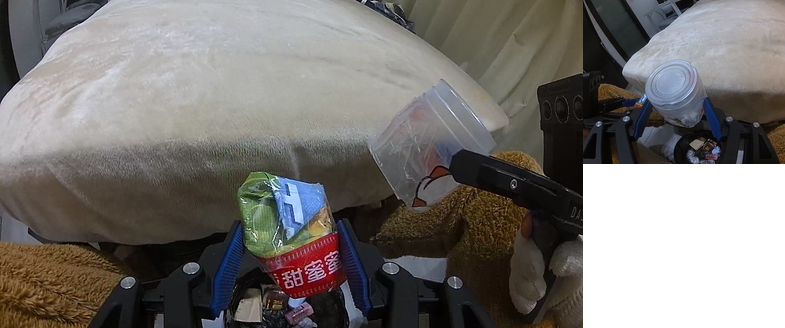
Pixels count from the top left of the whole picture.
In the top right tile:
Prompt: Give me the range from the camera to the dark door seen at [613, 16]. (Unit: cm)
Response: 103.6 cm

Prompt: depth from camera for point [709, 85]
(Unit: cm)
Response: 21.7 cm

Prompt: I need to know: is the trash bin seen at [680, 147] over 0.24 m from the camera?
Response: yes

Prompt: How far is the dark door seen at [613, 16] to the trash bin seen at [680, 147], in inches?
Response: 74.4 in

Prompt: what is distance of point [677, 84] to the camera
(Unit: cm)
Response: 9.4 cm

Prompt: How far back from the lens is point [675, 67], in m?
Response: 0.108 m

